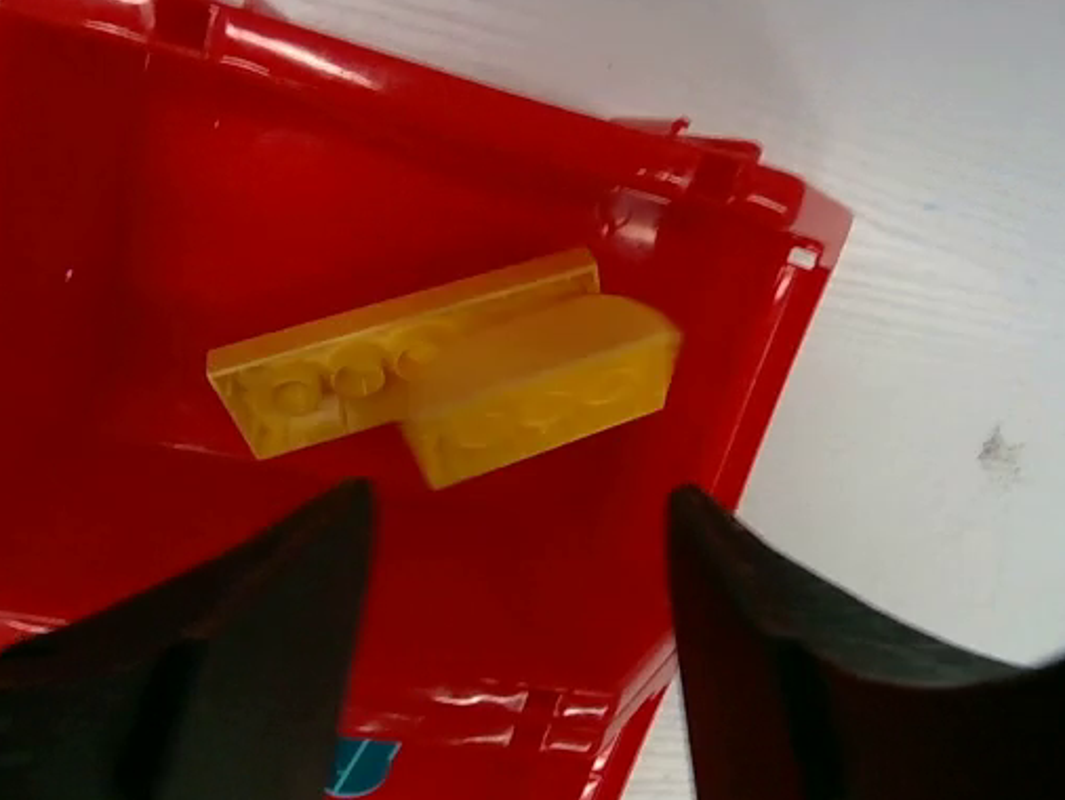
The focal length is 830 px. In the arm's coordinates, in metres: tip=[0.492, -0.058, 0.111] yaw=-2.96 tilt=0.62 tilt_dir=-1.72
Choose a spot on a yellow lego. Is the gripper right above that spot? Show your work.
Yellow lego: pixel (537, 382)
Going straight down, the gripper lands at: (490, 444)
Gap right in the picture ≈ 0.011 m
Gap up in the picture ≈ 0.013 m
Picture right, in the arm's axes = (cos(yaw), sin(yaw)) = (cos(-2.96), sin(-2.96)) = (-0.984, -0.181)
Picture up, in the arm's axes = (-sin(yaw), cos(yaw)) = (0.181, -0.984)
Move = gap right · picture right + gap up · picture up = 0.011 · (-0.984, -0.181) + 0.013 · (0.181, -0.984) = (-0.008, -0.015) m
New position = tip + move = (0.492, -0.058) + (-0.008, -0.015) = (0.484, -0.073) m
Distance to move = √((-0.008)² + (-0.015)²) = 0.017 m
Lined up (within 0.02 m)? 0.017 < 0.02, so yes
